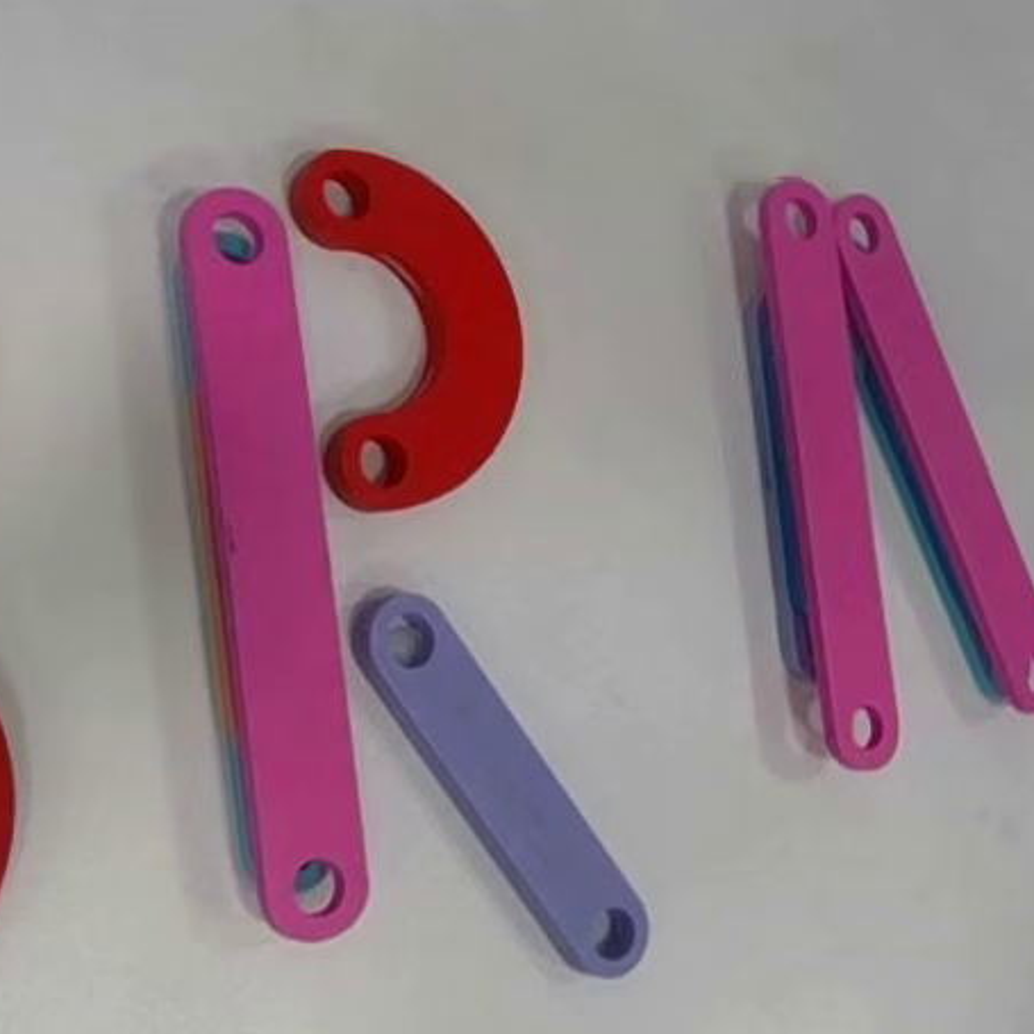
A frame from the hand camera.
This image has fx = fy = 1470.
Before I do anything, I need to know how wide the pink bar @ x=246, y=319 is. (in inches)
0.8 in

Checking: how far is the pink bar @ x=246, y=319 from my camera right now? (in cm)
25.7 cm

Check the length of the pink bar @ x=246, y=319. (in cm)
13.1 cm

